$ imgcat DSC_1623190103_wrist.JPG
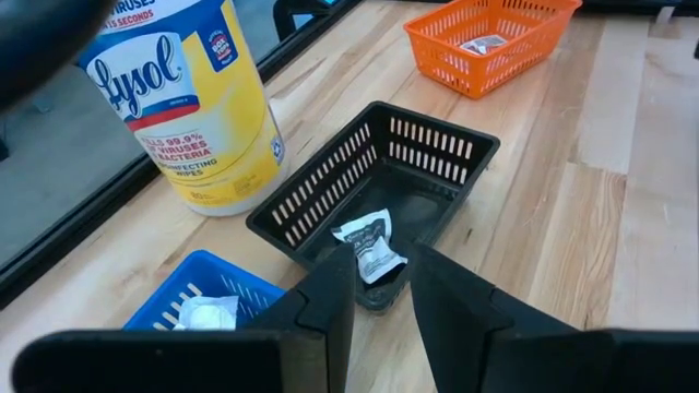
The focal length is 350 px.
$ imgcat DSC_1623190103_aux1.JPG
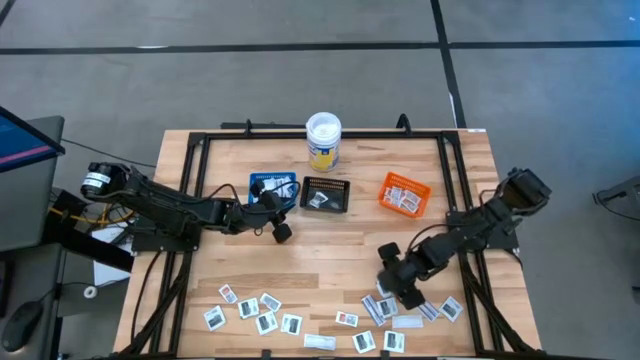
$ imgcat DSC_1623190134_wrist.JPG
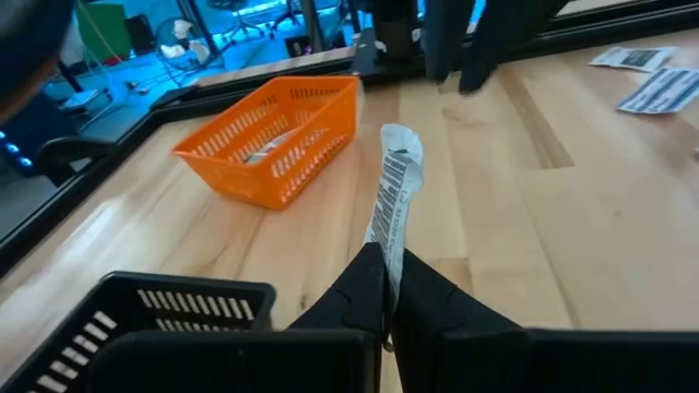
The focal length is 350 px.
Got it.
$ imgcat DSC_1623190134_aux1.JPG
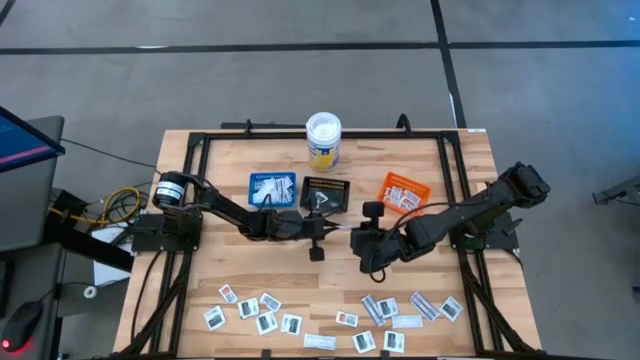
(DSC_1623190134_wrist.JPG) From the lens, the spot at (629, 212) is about 22.2 cm away.
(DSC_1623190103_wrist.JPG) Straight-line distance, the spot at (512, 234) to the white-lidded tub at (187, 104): 25.0 cm.
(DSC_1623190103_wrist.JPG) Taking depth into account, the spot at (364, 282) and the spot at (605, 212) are 19.1 cm apart.
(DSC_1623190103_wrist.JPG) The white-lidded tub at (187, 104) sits 23.6 cm from the camera.
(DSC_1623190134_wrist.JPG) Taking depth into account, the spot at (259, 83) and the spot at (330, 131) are 27.1 cm apart.
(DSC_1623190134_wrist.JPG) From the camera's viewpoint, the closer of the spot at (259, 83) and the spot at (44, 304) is the spot at (44, 304).
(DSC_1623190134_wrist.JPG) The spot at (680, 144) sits 25.7 cm from the camera.
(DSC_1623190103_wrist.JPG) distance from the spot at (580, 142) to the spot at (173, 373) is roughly 36.7 cm
